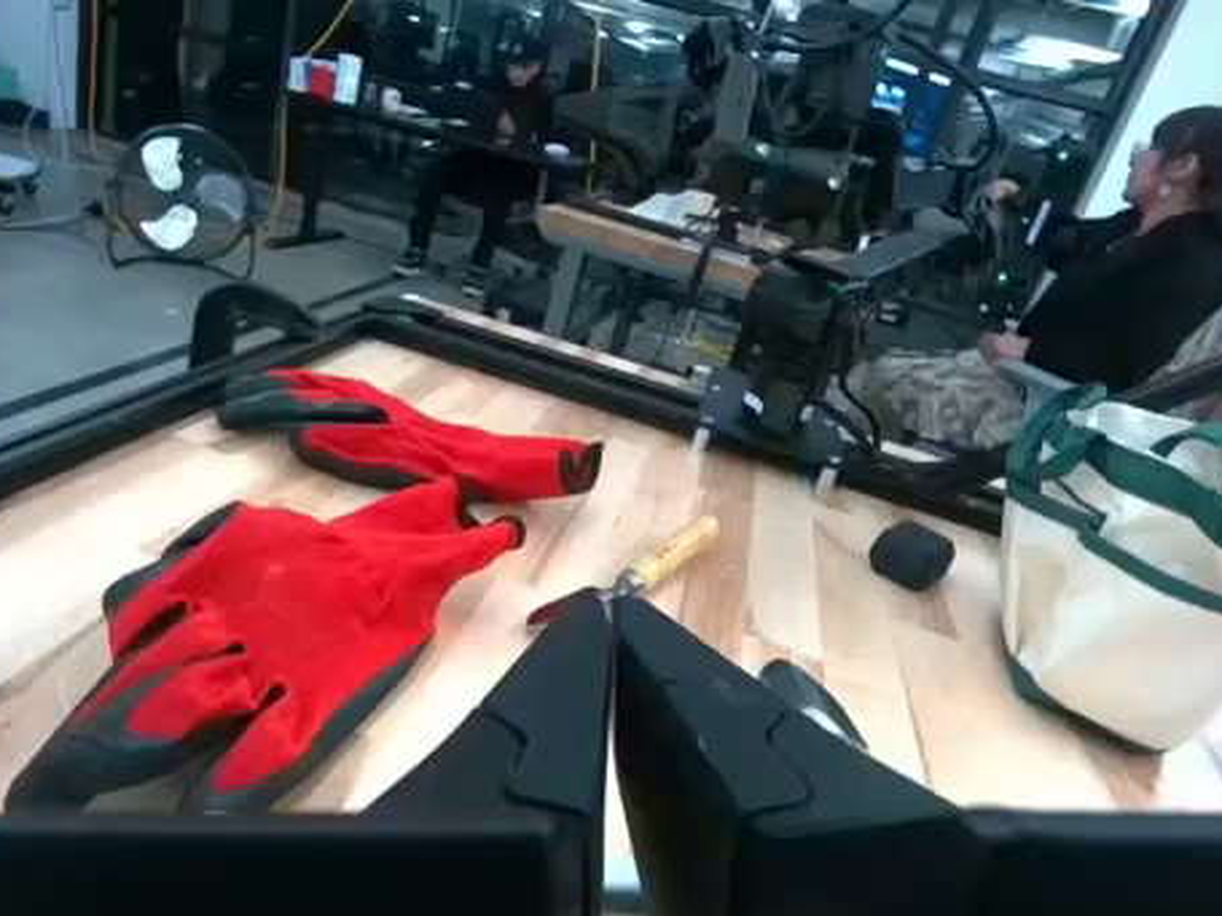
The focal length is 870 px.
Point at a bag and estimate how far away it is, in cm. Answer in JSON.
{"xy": [1166, 549], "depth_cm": 39.4}
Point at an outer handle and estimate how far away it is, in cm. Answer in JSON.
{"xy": [696, 535], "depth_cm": 52.4}
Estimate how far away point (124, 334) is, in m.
2.76
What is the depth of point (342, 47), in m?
3.54
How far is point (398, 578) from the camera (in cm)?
37.7
